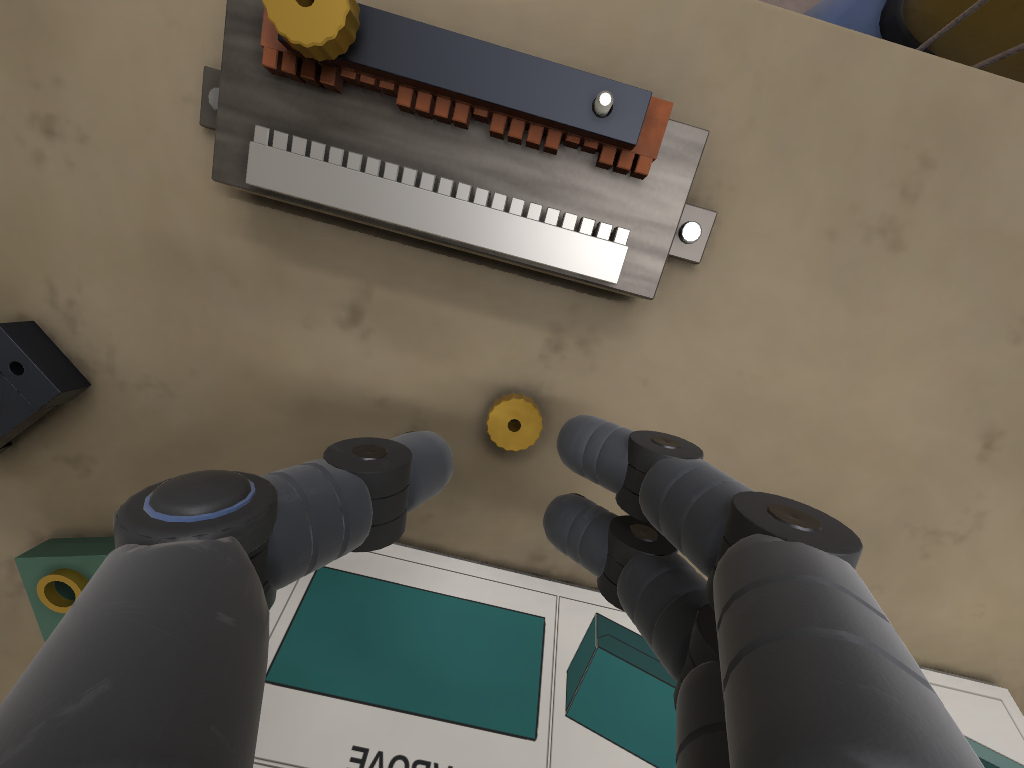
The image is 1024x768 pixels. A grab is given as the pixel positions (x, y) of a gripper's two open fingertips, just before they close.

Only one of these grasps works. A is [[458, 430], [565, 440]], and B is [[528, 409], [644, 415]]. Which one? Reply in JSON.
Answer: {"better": "A", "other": "finger_hits_object"}

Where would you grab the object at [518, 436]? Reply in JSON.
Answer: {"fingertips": [[467, 416], [560, 419]]}

